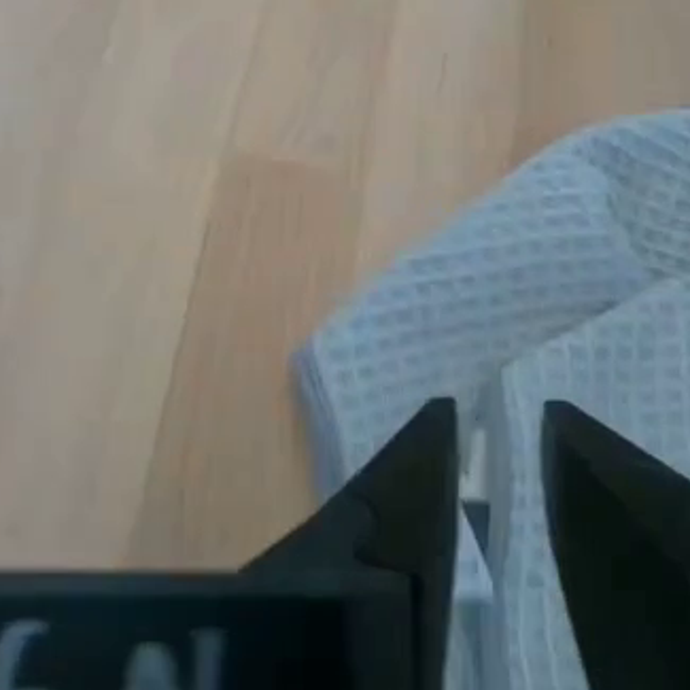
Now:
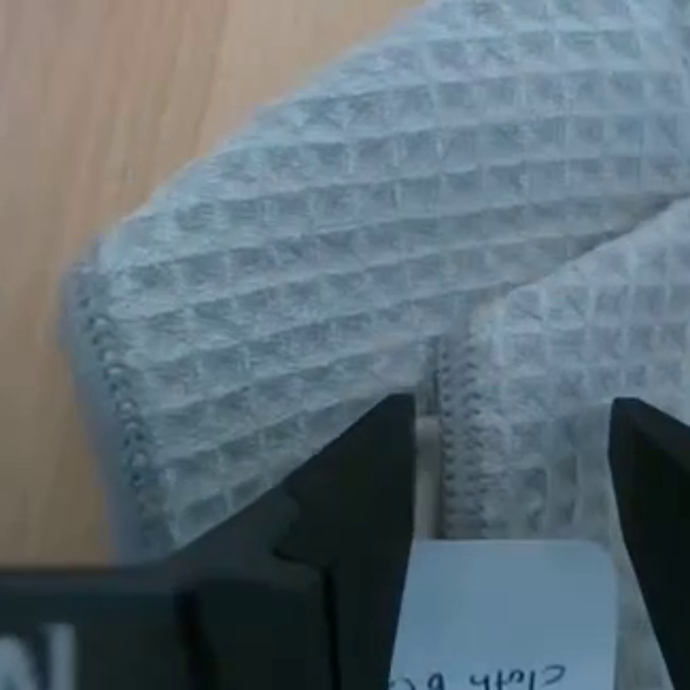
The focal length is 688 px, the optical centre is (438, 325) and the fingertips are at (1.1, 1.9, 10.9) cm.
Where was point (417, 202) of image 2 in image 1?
[470, 311]
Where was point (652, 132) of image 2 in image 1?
[600, 267]
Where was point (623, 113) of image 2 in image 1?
[582, 258]
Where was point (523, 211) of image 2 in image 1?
[529, 313]
